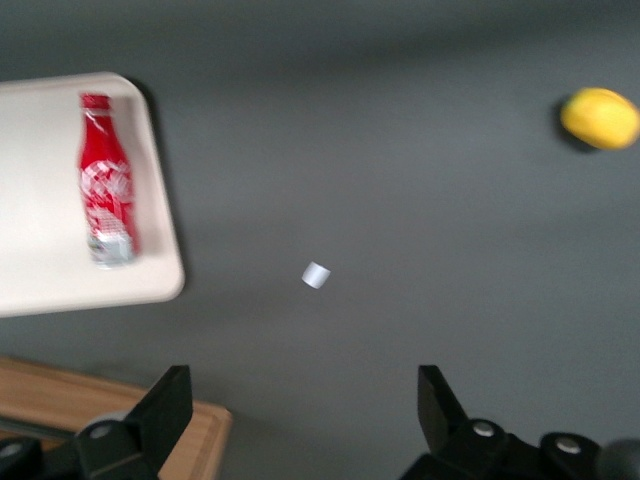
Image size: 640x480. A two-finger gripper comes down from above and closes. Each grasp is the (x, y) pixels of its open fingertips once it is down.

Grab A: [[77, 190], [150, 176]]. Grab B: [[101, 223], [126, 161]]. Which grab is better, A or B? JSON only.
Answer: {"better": "A", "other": "too_narrow"}

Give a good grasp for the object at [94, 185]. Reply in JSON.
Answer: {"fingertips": [[76, 183], [151, 191]]}

